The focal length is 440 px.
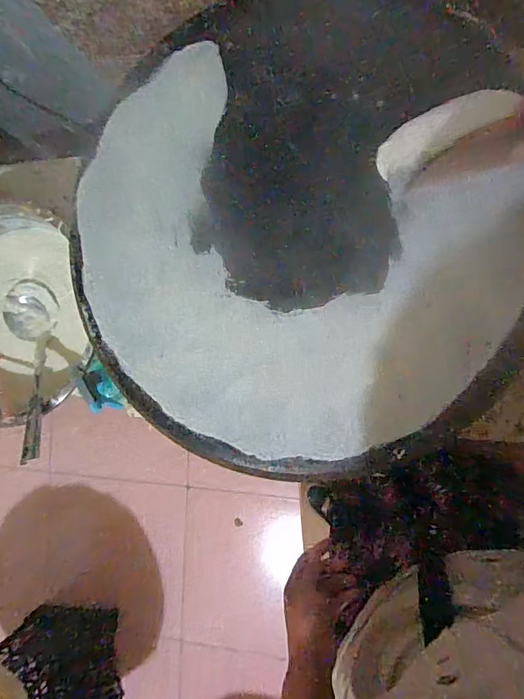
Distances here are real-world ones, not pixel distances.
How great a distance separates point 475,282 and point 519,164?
4.43 inches

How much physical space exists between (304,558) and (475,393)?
30.6 centimetres

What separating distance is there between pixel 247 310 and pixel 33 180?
547 mm

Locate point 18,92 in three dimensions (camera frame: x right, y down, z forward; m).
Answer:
(-0.439, -0.467, 0.790)

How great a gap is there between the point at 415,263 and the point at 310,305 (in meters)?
0.114

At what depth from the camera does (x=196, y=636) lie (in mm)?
1344

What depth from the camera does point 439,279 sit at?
43.3 centimetres

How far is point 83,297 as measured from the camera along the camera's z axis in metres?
0.509

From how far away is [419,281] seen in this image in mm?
436

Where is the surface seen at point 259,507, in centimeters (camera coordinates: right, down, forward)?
(-0.3, 46.5, 130.4)

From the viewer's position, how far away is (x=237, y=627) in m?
1.314

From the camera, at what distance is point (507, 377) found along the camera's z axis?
0.429 metres

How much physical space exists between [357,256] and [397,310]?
69 millimetres

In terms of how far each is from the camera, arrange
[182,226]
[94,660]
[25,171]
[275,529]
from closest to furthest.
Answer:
1. [182,226]
2. [25,171]
3. [275,529]
4. [94,660]

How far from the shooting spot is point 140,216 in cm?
48.1

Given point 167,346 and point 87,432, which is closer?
point 167,346

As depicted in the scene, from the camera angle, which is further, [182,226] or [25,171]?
[25,171]

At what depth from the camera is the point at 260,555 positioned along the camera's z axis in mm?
1287

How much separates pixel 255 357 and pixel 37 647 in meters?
1.413

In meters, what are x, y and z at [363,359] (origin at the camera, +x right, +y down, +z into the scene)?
(0.107, 0.010, 0.451)

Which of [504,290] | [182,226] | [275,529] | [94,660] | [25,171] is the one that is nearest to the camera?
[504,290]

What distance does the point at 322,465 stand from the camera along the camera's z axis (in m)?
0.461

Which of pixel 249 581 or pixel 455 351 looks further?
pixel 249 581
